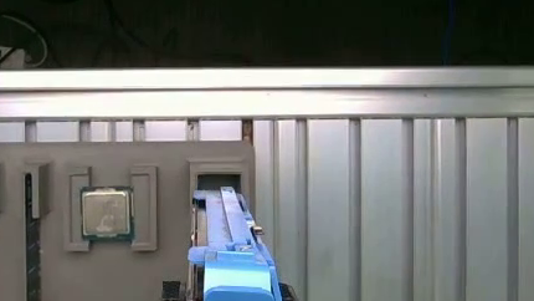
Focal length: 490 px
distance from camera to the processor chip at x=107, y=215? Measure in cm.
34 centimetres
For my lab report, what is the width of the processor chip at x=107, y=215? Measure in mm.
34 millimetres
